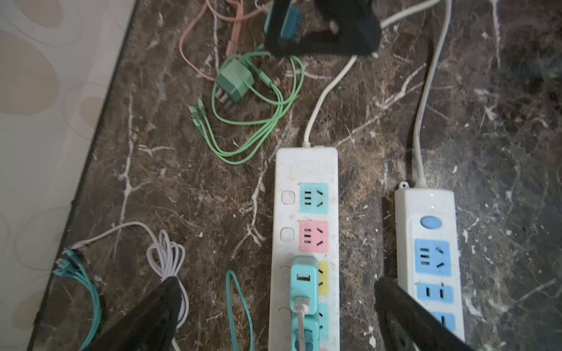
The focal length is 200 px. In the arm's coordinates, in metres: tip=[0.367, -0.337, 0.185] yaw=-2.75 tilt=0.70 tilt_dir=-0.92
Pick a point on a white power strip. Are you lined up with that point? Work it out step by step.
White power strip: at (305, 207)
Going straight down, the gripper lands at: (302, 247)
Offset right in the picture ≈ 0.006 m
Offset up in the picture ≈ 0.044 m
Picture right, in the arm's axes = (cos(yaw), sin(yaw)) = (cos(-2.75), sin(-2.75)) = (-0.924, -0.382)
Picture up, in the arm's axes = (-sin(yaw), cos(yaw)) = (0.382, -0.924)
Move = offset right · picture right + offset up · picture up = 0.006 · (-0.924, -0.382) + 0.044 · (0.382, -0.924) = (0.011, -0.043) m
Target = tip + move = (0.367, -0.337) + (0.011, -0.043) = (0.378, -0.380) m
Distance to move = √(0.011² + (-0.043)²) = 0.044 m
Lined up (within 0.02 m)? 0.044 ≥ 0.02, so no
